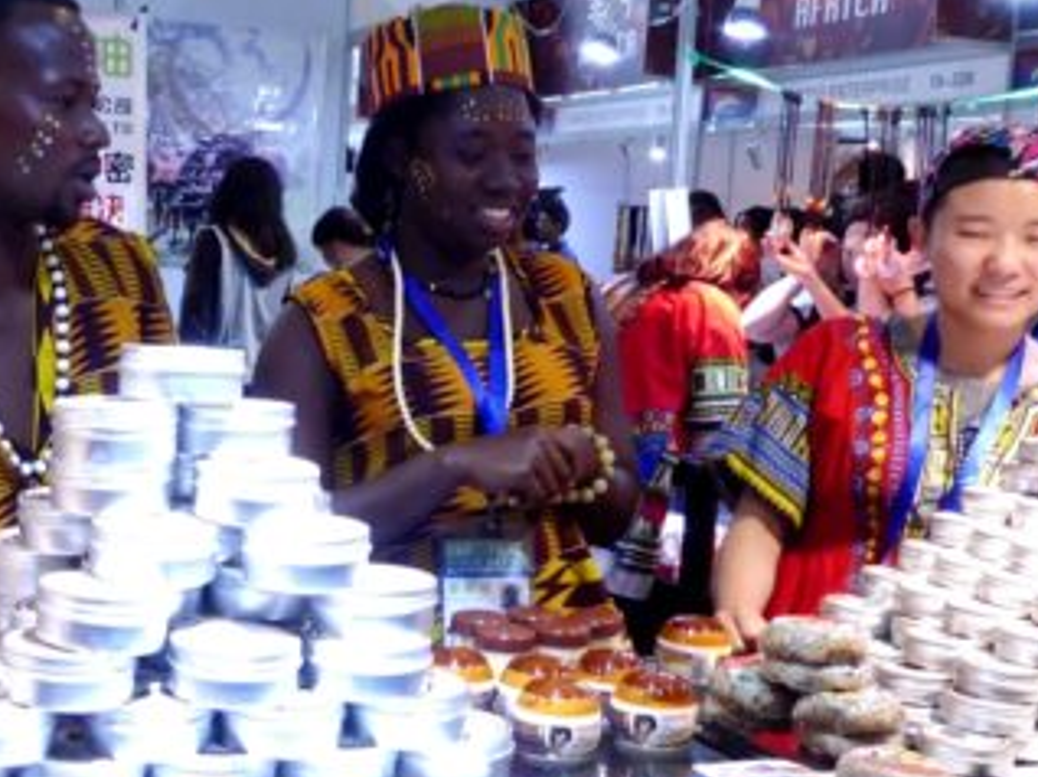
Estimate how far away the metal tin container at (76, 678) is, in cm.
78.8
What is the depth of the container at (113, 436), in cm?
85.1
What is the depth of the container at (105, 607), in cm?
78.5
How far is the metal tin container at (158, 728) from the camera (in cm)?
80.2
